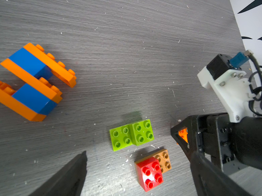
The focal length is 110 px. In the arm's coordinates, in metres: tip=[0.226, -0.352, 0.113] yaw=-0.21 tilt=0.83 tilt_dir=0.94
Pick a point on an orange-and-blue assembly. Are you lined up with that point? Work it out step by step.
Orange-and-blue assembly: pixel (28, 81)
Spot straight below the gripper: (113, 147)
Offset right in the image ≈ -0.109 m
Offset up in the image ≈ 0.075 m
Image right, in the arm's axes = (cos(yaw), sin(yaw)) = (cos(-0.21), sin(-0.21)) = (0.978, -0.208)
Image up, in the arm's axes = (-sin(yaw), cos(yaw)) = (0.208, 0.978)
Move = offset right · image right + offset up · image up = -0.109 · (0.978, -0.208) + 0.075 · (0.208, 0.978) = (-0.091, 0.096) m
Target = tip + move = (0.226, -0.352) + (-0.091, 0.096) = (0.135, -0.256) m
Distance to move = √((-0.091)² + 0.096²) = 0.132 m
Lined up (within 0.02 m)? 0.132 ≥ 0.02, so no
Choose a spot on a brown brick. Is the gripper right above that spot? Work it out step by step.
Brown brick: pixel (163, 160)
Spot straight below the gripper: (113, 147)
Offset right in the image ≈ 0.090 m
Offset up in the image ≈ -0.026 m
Image right, in the arm's axes = (cos(yaw), sin(yaw)) = (cos(-0.21), sin(-0.21)) = (0.978, -0.208)
Image up, in the arm's axes = (-sin(yaw), cos(yaw)) = (0.208, 0.978)
Move = offset right · image right + offset up · image up = 0.090 · (0.978, -0.208) + (-0.026) · (0.208, 0.978) = (0.083, -0.044) m
Target = tip + move = (0.226, -0.352) + (0.083, -0.044) = (0.309, -0.396) m
Distance to move = √(0.083² + (-0.044)²) = 0.094 m
Lined up (within 0.02 m)? 0.094 ≥ 0.02, so no
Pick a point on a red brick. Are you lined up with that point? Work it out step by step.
Red brick: pixel (148, 172)
Spot straight below the gripper: (113, 147)
Offset right in the image ≈ 0.051 m
Offset up in the image ≈ -0.034 m
Image right, in the arm's axes = (cos(yaw), sin(yaw)) = (cos(-0.21), sin(-0.21)) = (0.978, -0.208)
Image up, in the arm's axes = (-sin(yaw), cos(yaw)) = (0.208, 0.978)
Move = offset right · image right + offset up · image up = 0.051 · (0.978, -0.208) + (-0.034) · (0.208, 0.978) = (0.043, -0.044) m
Target = tip + move = (0.226, -0.352) + (0.043, -0.044) = (0.269, -0.396) m
Distance to move = √(0.043² + (-0.044)²) = 0.062 m
Lined up (within 0.02 m)? 0.062 ≥ 0.02, so no
